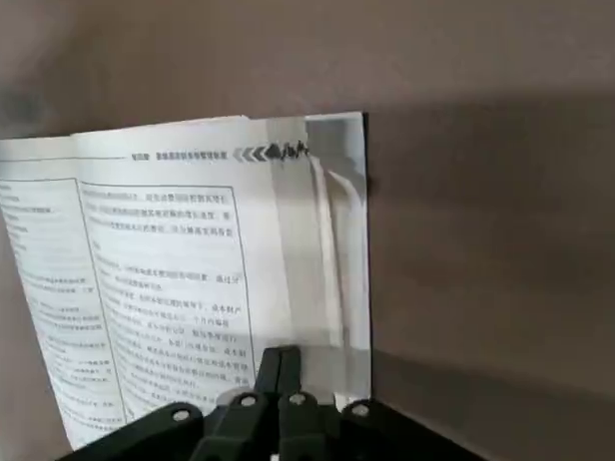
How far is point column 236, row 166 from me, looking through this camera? 150 mm
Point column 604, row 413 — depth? 108 mm
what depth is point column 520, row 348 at 117 mm
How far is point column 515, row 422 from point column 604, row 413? 25 mm
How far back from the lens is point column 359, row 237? 136 mm
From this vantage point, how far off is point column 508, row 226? 111 mm
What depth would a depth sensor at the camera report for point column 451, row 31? 107 mm
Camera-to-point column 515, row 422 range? 123 mm
